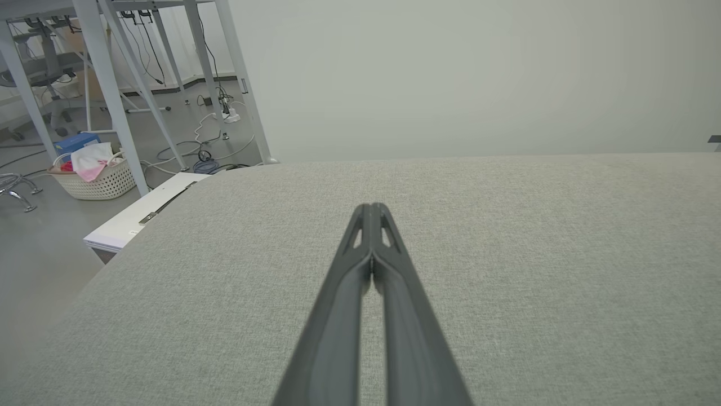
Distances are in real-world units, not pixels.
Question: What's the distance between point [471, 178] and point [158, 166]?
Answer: 61.9in

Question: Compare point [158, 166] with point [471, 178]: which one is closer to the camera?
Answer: point [471, 178]

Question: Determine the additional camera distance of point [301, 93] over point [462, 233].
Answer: 14.2in

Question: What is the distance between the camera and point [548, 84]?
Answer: 23.4in

